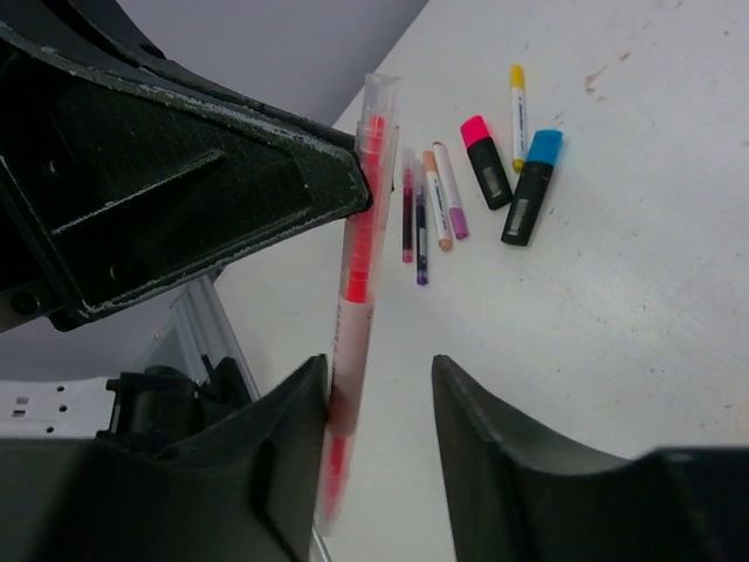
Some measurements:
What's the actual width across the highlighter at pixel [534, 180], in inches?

0.9 in

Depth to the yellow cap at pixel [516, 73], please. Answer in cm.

45.3 cm

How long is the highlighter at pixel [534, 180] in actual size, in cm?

10.6 cm

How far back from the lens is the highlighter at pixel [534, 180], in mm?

388 mm

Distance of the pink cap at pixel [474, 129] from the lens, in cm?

44.7 cm

